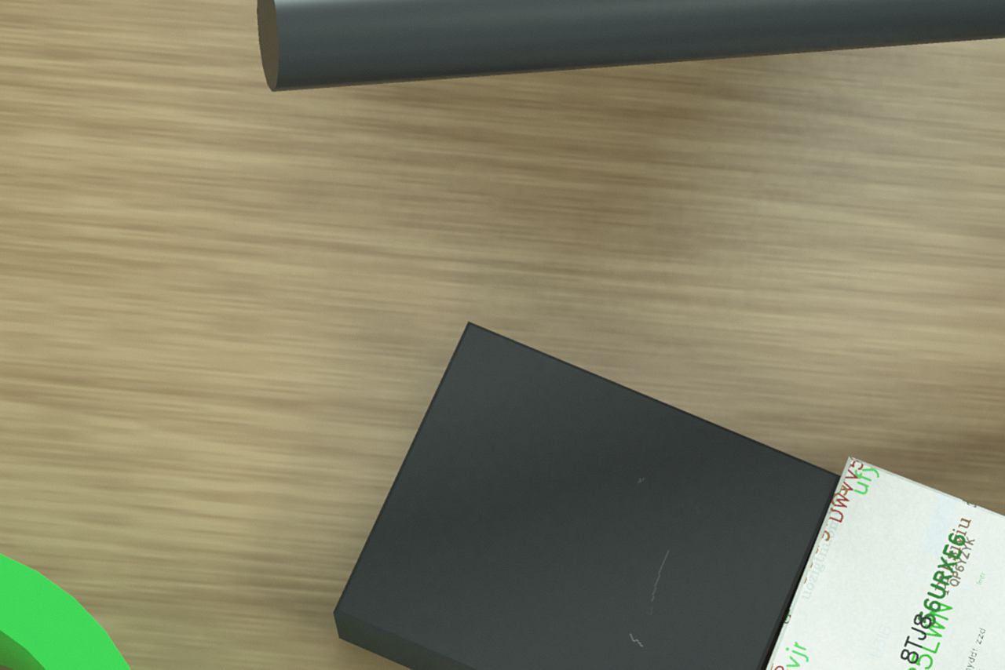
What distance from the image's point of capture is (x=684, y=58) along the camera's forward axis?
55.6 cm

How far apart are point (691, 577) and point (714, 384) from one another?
0.055m

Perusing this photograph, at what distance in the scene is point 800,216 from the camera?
674mm

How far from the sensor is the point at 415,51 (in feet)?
1.765

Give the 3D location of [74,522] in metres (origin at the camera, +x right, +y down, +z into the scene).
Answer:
(-0.090, 0.039, 0.653)

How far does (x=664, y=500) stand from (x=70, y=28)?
0.174m

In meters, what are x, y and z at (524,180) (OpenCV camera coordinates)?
(0.005, -0.034, 0.676)

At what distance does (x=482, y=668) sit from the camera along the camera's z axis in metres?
0.617

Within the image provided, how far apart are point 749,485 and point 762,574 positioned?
0.019m

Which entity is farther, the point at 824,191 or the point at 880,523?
the point at 824,191

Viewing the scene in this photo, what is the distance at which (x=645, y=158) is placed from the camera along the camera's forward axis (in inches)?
26.69

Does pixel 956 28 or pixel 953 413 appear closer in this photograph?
pixel 956 28

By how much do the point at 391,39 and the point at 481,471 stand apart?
12.4cm

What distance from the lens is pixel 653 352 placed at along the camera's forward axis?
2.179 ft

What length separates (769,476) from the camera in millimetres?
630

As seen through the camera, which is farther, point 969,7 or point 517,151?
point 517,151

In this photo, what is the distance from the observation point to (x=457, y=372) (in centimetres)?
63.6
